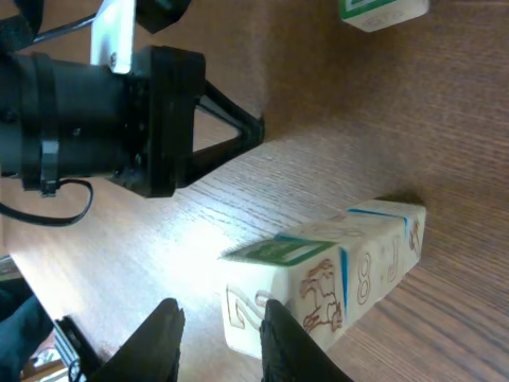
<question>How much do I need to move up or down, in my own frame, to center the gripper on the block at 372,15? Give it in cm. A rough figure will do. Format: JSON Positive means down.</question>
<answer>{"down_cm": -8}</answer>
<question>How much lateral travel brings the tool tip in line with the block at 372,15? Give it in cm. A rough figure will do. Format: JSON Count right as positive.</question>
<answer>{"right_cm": 7}</answer>
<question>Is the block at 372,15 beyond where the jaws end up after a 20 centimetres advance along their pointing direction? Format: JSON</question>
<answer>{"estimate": false}</answer>
